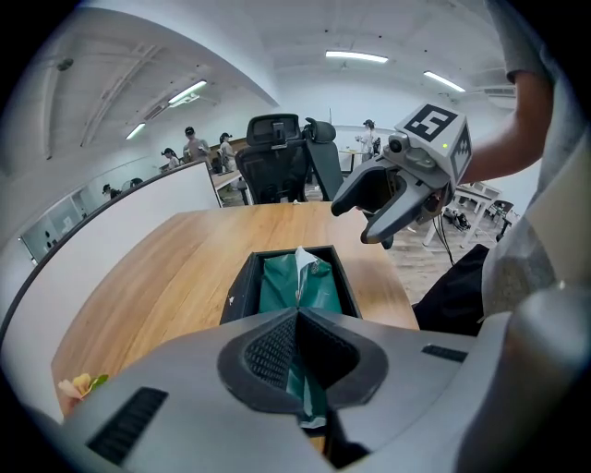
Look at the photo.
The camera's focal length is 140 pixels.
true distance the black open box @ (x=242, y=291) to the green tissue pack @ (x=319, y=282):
9.1cm
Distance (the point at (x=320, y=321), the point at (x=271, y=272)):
7.9cm
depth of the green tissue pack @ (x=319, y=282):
14.1cm
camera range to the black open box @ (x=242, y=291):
15.4cm
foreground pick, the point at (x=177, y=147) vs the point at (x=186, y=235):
the point at (x=186, y=235)
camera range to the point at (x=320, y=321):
8.3cm
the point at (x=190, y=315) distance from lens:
21.4cm
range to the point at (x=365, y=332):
6.2cm
